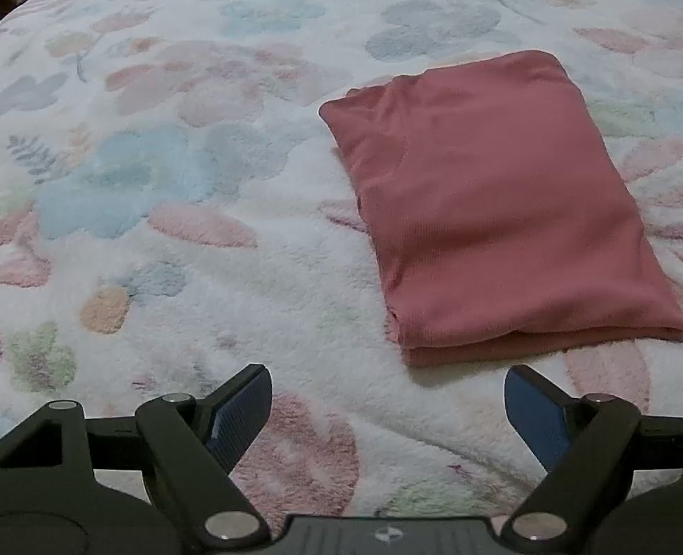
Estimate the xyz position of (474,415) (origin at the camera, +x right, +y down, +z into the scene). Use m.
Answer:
(0.065, 0.069, 0.247)

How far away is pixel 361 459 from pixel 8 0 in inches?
113.69

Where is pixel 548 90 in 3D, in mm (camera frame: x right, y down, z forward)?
(160, -146, 366)

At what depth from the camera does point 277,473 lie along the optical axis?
0.245m

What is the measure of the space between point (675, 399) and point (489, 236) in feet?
0.469

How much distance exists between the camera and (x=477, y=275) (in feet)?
0.943

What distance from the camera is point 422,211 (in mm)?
302

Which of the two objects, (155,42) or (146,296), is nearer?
(146,296)

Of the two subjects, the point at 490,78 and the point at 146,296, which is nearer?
the point at 146,296

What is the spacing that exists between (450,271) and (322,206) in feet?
0.365

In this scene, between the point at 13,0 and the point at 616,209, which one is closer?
the point at 616,209

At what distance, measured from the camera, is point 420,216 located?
0.300 meters

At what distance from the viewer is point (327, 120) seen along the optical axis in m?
0.387

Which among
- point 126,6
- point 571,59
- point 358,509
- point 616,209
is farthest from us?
point 126,6

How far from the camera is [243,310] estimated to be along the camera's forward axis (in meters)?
0.302

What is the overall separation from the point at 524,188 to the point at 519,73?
0.444 feet

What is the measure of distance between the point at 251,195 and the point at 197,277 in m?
0.093

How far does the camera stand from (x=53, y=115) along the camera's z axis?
21.50 inches

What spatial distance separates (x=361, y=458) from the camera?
0.797 ft

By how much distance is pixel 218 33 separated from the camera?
63.5cm

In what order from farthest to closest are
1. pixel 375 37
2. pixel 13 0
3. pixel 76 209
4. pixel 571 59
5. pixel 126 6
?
pixel 13 0
pixel 126 6
pixel 375 37
pixel 571 59
pixel 76 209

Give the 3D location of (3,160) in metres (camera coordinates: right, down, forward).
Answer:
(-0.387, -0.125, 0.492)

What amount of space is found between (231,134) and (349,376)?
0.269m
